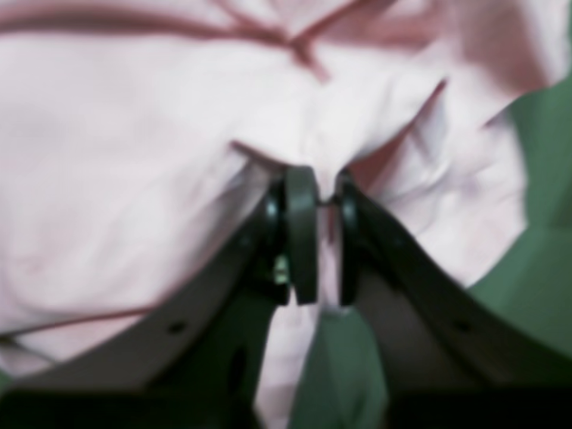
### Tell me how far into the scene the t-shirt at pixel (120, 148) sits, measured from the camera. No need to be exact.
0.16 meters

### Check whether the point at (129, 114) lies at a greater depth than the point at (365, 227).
yes

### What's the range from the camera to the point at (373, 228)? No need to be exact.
0.08 meters

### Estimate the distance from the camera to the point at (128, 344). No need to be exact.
0.06 meters

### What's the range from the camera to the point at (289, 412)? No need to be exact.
0.20 meters

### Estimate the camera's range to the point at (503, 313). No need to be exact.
0.21 meters

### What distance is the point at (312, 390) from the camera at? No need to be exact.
0.21 meters

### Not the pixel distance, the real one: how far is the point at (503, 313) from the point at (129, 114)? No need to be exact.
0.26 meters

